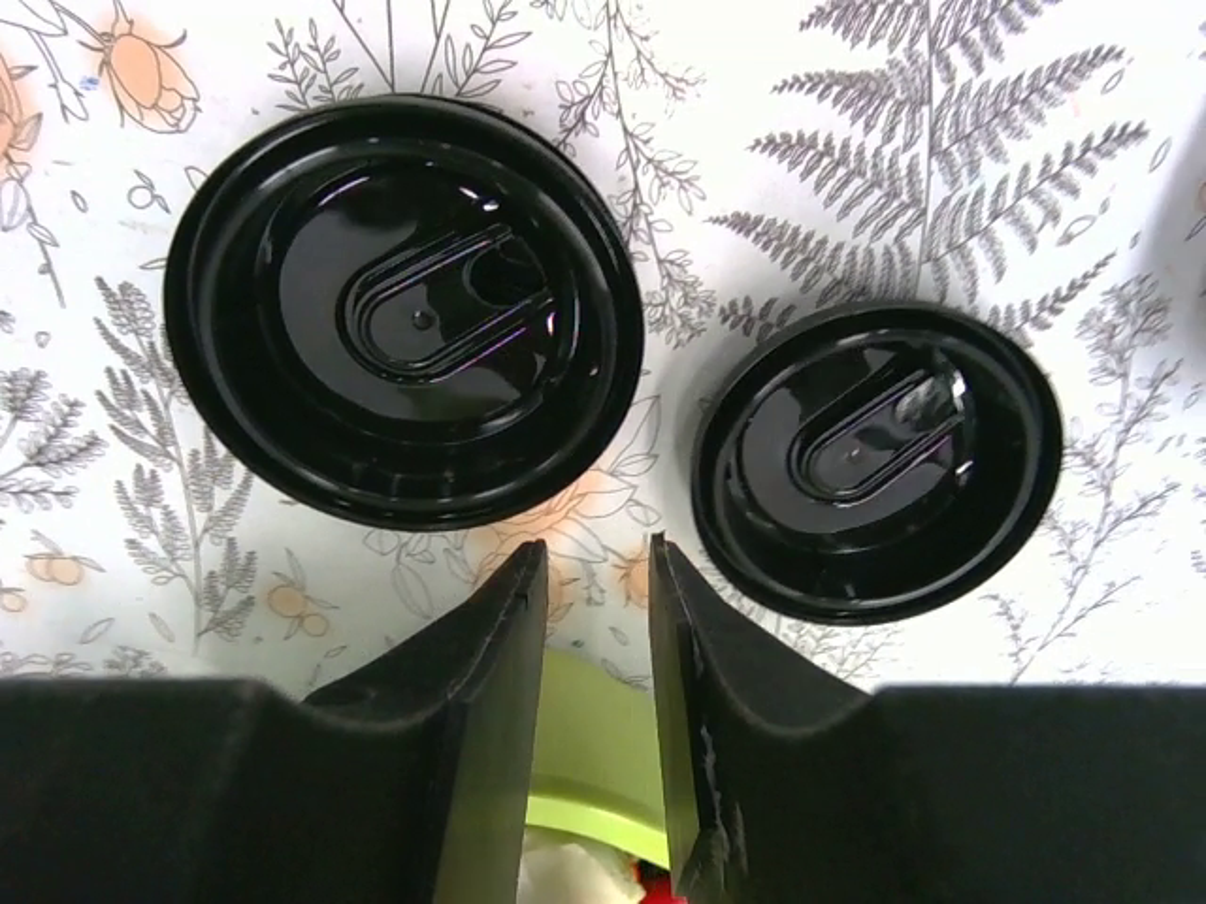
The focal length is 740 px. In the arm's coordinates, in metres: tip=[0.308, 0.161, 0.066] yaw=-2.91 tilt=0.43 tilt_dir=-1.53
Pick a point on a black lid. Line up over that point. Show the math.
Black lid: pixel (404, 296)
Spot straight below the gripper: (582, 443)
Offset right in the picture ~ -0.038 m
Offset up in the picture ~ 0.046 m
Picture right, in the arm's axes = (cos(yaw), sin(yaw)) = (cos(-2.91), sin(-2.91)) = (-0.973, -0.230)
Picture up, in the arm's axes = (-sin(yaw), cos(yaw)) = (0.230, -0.973)
Move = offset right * picture right + offset up * picture up = -0.038 * (-0.973, -0.230) + 0.046 * (0.230, -0.973) = (0.048, -0.036) m
Goal = tip + move = (0.308, 0.161) + (0.048, -0.036) = (0.356, 0.125) m
Length of the move = sqrt(0.048**2 + (-0.036)**2) = 0.060 m
Lined up to begin with (within 0.02 m)? 0.060 >= 0.02, so no
